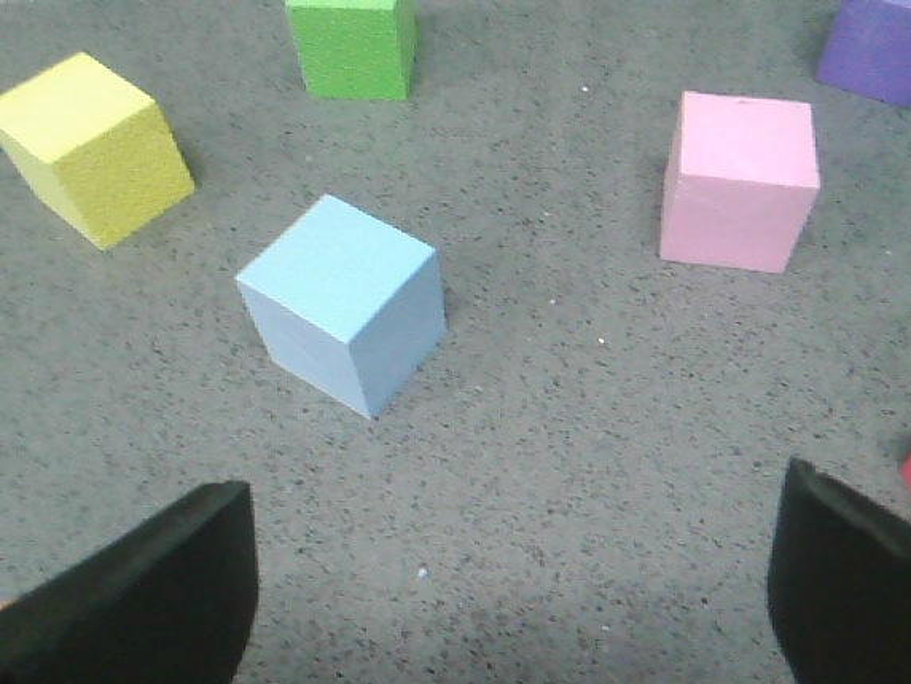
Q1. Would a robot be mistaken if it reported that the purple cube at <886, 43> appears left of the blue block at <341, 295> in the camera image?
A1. yes

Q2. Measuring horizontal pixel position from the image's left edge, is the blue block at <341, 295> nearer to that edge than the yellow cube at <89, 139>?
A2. no

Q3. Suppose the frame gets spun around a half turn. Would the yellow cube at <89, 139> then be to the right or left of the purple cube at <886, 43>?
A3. right

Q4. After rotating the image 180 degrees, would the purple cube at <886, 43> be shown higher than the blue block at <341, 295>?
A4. no

